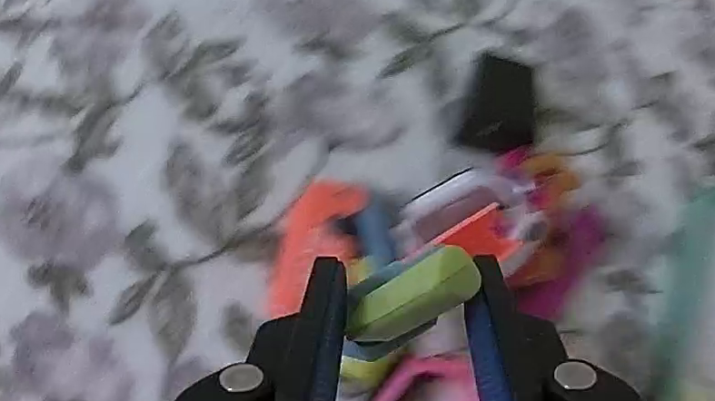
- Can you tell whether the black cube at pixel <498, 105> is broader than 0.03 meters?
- yep
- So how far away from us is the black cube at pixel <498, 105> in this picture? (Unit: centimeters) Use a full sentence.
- The black cube at pixel <498, 105> has a depth from the camera of 28.8 centimeters.
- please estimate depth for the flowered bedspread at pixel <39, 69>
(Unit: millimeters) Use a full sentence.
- The estimated depth of the flowered bedspread at pixel <39, 69> from the camera is 278 millimeters.
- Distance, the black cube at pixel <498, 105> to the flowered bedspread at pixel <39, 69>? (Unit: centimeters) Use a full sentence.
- In the real scene, the black cube at pixel <498, 105> and the flowered bedspread at pixel <39, 69> are separated by 26.4 centimeters, point to point.
